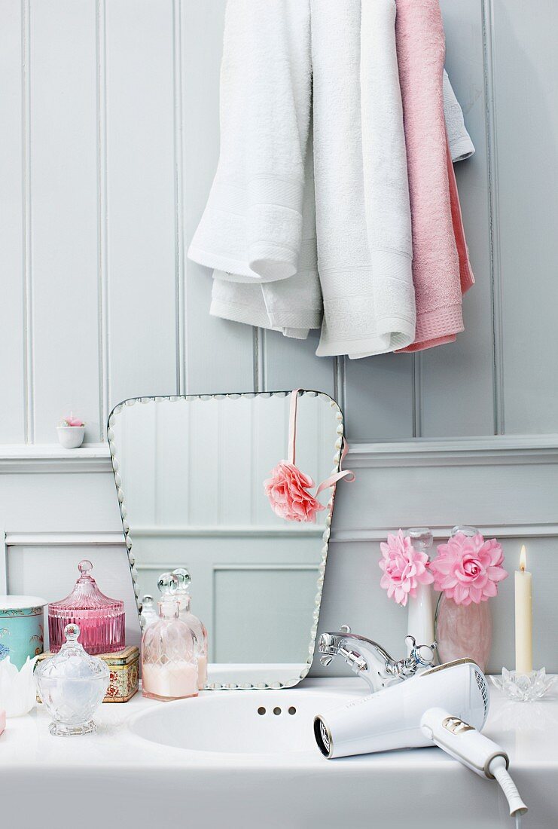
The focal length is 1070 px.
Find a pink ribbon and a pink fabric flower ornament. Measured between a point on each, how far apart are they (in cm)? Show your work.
Pink ribbon: pixel (292, 445), depth ~ 149.8 cm
Pink fabric flower ornament: pixel (297, 481), depth ~ 146.5 cm
Difference across the image ~ 4.9 cm
Depth difference = 149.8 - 146.5 = 3.3 cm
Distance = sqrt(difference across the image**2 + depth difference**2) = sqrt(4.9**2 + 3.3**2) = 5.9 cm
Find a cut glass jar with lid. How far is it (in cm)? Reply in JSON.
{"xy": [72, 686], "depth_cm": 127.5}
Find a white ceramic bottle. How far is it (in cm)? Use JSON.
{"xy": [423, 593], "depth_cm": 146.3}
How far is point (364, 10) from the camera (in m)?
1.428
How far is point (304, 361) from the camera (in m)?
1.539
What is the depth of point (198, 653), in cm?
143.0
